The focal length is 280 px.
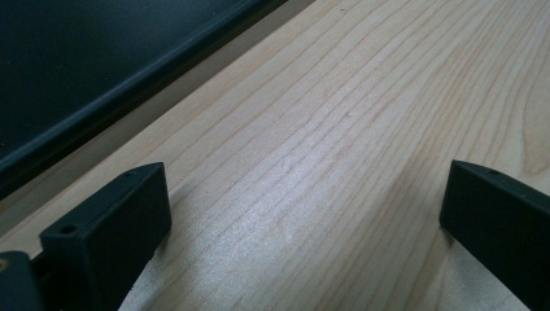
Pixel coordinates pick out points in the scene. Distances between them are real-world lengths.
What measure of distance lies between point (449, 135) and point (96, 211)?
0.434 ft

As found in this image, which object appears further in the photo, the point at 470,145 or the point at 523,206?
the point at 470,145

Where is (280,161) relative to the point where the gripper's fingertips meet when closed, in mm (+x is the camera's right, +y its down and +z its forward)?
(-7, -5, 4)

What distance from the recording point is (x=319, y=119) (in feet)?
0.41

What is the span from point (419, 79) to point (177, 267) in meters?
0.14

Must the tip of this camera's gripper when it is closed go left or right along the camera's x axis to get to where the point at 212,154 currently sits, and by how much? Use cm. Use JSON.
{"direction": "left", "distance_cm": 3.6}

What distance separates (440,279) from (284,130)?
0.08 m

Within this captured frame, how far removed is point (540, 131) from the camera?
12.3 cm

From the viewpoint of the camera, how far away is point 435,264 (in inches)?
3.90

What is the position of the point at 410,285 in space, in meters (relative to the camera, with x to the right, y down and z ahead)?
(0.047, 0.045, 0.096)

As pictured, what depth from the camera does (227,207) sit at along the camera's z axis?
108mm

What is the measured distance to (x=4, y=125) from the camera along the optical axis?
0.393 feet

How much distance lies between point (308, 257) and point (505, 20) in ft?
0.56

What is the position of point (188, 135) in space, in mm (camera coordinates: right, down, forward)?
(-38, -9, 122)

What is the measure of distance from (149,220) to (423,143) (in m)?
0.11

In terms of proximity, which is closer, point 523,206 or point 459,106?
point 523,206

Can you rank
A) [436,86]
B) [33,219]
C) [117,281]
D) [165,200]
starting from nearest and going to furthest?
[117,281] < [165,200] < [33,219] < [436,86]

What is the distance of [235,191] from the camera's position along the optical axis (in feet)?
0.36

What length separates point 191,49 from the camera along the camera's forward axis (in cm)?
13.7

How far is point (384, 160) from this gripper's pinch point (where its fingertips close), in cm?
3.7

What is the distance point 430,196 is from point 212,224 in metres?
0.09

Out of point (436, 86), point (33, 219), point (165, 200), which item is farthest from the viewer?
point (436, 86)

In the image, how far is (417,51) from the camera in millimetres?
145

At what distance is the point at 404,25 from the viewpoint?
0.503 ft

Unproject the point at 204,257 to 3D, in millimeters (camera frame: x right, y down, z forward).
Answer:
(-25, 36, 100)

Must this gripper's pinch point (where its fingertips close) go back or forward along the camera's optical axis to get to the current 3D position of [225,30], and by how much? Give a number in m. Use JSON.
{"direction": "forward", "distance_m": 0.030}

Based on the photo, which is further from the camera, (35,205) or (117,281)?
(35,205)
